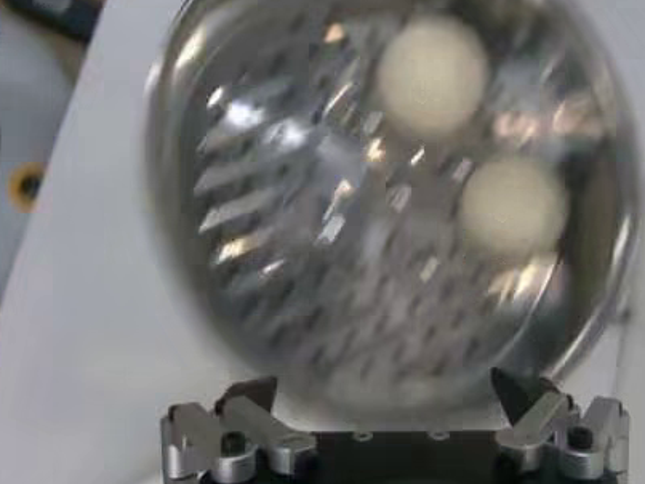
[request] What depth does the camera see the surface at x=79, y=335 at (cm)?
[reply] around 45.4 cm
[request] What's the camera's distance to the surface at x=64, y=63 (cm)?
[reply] around 116.6 cm
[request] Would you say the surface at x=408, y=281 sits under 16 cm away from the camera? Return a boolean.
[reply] false
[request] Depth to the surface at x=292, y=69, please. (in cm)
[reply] around 36.2 cm
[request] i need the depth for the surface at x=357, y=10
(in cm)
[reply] around 37.5 cm
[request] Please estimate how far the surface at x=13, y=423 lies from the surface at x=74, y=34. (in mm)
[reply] around 971 mm
